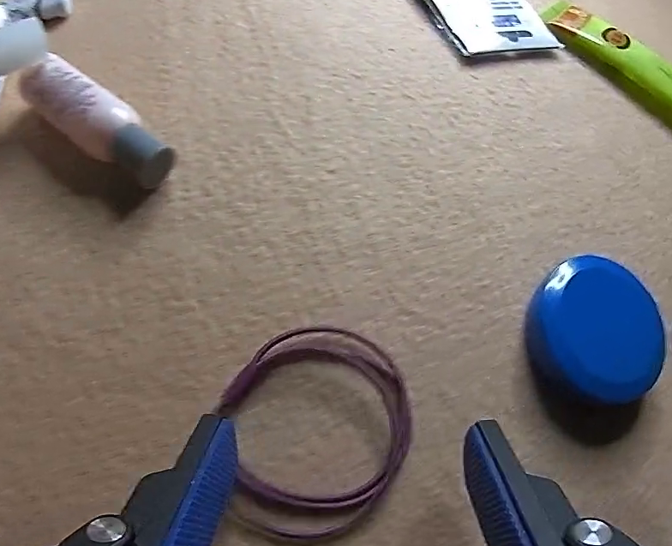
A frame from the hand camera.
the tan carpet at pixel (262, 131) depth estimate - 0.177 m
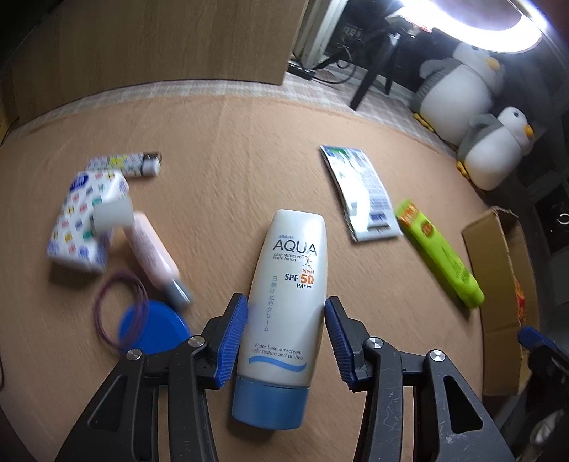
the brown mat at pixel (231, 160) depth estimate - 0.181 m
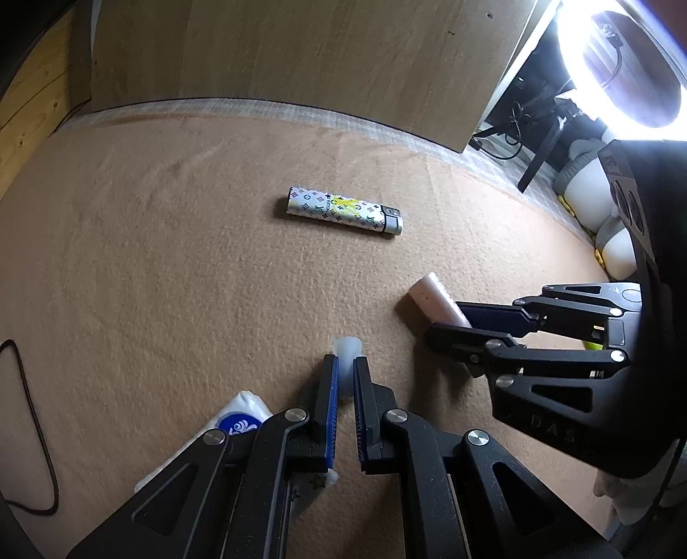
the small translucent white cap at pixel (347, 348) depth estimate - 0.129 m
